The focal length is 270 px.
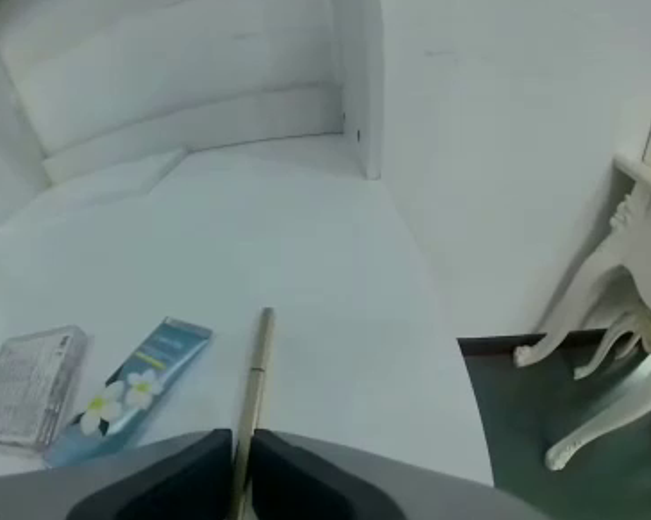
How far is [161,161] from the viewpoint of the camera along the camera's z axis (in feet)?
1.350

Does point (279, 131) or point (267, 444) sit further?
point (279, 131)

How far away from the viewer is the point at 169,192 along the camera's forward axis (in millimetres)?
314

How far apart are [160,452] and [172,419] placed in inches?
1.62

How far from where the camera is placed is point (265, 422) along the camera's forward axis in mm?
103

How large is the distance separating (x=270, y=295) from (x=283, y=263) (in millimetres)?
33

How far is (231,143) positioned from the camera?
1.546 ft

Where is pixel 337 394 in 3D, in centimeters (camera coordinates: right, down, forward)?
(0.8, 6.0, 11.6)

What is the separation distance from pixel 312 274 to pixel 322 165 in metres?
0.214

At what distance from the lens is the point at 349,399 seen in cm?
11.4

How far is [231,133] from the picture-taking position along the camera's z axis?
461 mm

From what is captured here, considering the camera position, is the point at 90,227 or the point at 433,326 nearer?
the point at 433,326

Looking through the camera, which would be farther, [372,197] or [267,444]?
[372,197]

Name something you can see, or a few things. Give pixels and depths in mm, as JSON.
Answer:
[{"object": "thin gold pencil", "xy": [258, 374], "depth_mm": 119}]

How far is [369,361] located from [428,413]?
0.118 feet

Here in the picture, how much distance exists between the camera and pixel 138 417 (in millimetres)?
88

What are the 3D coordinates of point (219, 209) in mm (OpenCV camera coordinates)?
(-106, -54, 262)

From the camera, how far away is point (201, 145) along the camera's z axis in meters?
0.464
